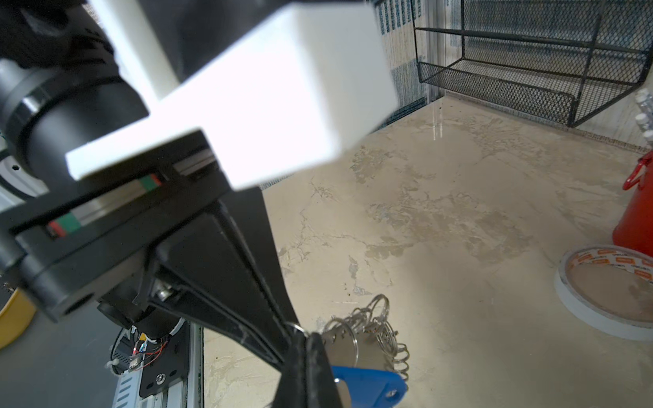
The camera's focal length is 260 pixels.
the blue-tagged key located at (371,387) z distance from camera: 11.8 centimetres
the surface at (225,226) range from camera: 9.8 centimetres
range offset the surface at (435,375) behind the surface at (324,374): 22.5 centimetres
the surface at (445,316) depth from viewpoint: 33.9 centimetres
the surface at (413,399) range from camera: 28.9 centimetres
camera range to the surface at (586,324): 29.9 centimetres
